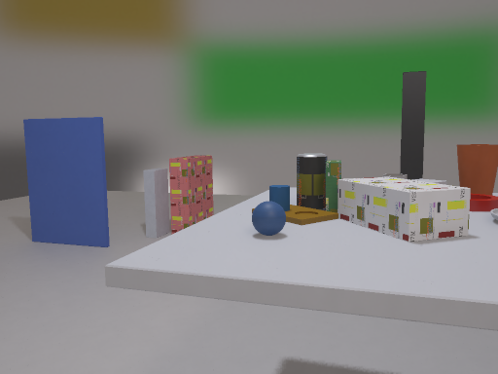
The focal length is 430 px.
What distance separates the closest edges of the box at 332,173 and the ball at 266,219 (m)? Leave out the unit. 0.176
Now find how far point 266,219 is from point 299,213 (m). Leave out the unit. 0.198
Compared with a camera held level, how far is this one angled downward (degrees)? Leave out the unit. 7
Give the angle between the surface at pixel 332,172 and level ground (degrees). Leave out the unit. 90
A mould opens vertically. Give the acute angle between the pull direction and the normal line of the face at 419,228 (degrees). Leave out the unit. 90
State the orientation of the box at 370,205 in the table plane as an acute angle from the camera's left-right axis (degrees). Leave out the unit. 71
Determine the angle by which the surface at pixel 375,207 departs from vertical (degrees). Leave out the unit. 0
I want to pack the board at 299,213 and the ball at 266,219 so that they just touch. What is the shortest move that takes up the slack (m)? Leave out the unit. 0.071
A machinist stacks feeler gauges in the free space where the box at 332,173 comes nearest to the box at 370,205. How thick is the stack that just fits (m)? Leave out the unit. 0.012
